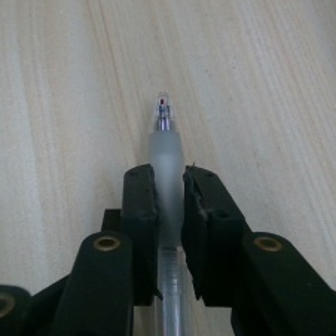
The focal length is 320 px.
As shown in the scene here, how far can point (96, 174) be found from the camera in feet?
0.376

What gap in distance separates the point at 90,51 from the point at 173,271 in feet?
0.292

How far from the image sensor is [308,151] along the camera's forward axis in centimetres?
12.8

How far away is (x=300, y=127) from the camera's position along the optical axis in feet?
0.427

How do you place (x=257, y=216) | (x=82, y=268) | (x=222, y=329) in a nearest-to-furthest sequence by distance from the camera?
(x=82, y=268), (x=222, y=329), (x=257, y=216)

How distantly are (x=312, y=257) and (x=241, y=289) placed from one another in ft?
0.184

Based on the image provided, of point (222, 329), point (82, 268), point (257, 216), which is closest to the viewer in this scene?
point (82, 268)

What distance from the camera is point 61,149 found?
11.5cm

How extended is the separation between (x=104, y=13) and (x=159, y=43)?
2.6cm

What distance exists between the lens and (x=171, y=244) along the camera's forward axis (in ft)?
0.310

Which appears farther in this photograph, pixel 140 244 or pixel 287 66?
pixel 287 66

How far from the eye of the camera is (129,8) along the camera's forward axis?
0.438 ft

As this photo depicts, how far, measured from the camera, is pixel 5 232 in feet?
0.346

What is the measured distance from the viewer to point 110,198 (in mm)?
113

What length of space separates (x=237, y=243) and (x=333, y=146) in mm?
77

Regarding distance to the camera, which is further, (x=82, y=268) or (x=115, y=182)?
(x=115, y=182)

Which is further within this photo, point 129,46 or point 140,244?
point 129,46

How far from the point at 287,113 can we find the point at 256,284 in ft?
0.282

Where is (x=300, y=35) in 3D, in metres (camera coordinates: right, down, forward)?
(0.056, -0.056, 0.141)

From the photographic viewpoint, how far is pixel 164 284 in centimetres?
9.1

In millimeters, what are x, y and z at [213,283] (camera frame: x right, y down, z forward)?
(11, 27, 78)

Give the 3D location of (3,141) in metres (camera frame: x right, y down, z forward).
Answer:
(-0.060, -0.010, 0.113)
